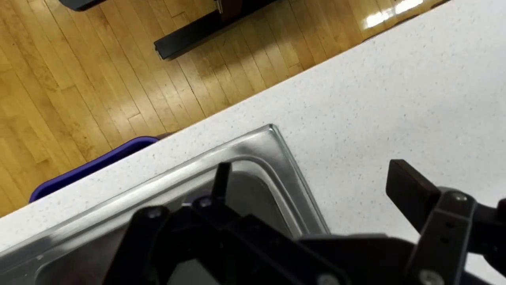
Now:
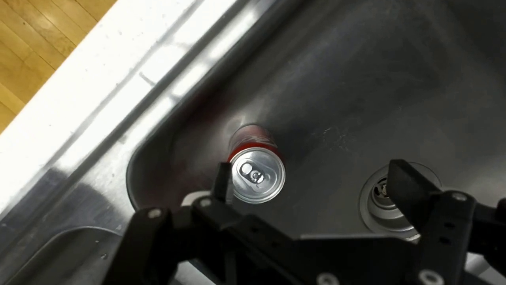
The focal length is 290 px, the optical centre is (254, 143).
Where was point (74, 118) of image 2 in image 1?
[4, 237]
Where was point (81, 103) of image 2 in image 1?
[12, 229]
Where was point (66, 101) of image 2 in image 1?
[3, 226]
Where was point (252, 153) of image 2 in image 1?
hidden
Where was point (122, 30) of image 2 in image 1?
[51, 200]
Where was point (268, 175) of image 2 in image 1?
out of view
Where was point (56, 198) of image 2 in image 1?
out of view
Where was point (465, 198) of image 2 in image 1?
on the gripper
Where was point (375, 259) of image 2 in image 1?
on the gripper
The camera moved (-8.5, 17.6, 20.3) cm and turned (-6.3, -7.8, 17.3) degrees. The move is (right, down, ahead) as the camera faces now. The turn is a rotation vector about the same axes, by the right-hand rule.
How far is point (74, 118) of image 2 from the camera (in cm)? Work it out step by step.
In image 1: (4, 237)
Lens distortion: small
Corrected for the turn = (4, 237) rotated by (6.3, 7.8, -17.3) degrees = (102, 252)
Disparity in y = 252 − 118 = 134 px
Pixels from centre = 252 − 143 = 109 px
Depth = (focal length × move down − pixels from centre × move ahead) / disparity = (290 × 17.6 − 109 × 20.3) / 134 = (5104 − 2212.7) / 134 = 2891.3 / 134 = 21.6 cm
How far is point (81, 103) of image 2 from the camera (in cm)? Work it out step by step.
In image 1: (12, 229)
Lens distortion: small
Corrected for the turn = (12, 229) rotated by (6.3, 7.8, -17.3) degrees = (105, 244)
Disparity in y = 244 − 103 = 141 px
Pixels from centre = 244 − 143 = 101 px
Depth = (focal length × move down − pixels from centre × move ahead) / disparity = (290 × 17.6 − 101 × 20.3) / 141 = (5104 − 2050.3) / 141 = 3053.7 / 141 = 21.7 cm
